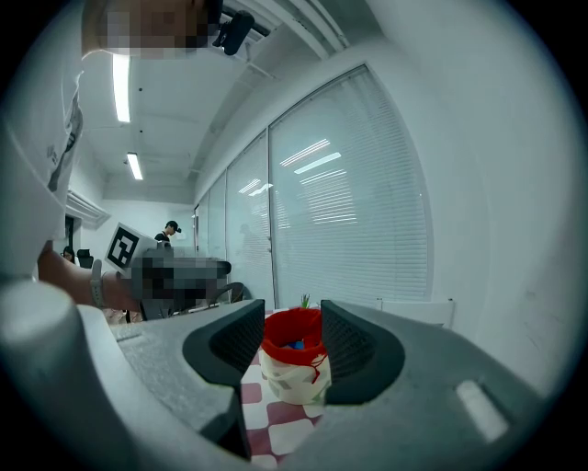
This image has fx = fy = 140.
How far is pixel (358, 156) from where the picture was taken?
It's 69.7 centimetres away.
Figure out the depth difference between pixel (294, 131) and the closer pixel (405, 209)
That's about 48.8 centimetres.
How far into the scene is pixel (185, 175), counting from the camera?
317.2 centimetres, roughly.
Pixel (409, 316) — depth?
Estimated at 46.6 centimetres.
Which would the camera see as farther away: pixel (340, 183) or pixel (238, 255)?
My answer is pixel (238, 255).
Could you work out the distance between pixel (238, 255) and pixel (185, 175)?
approx 342.0 centimetres
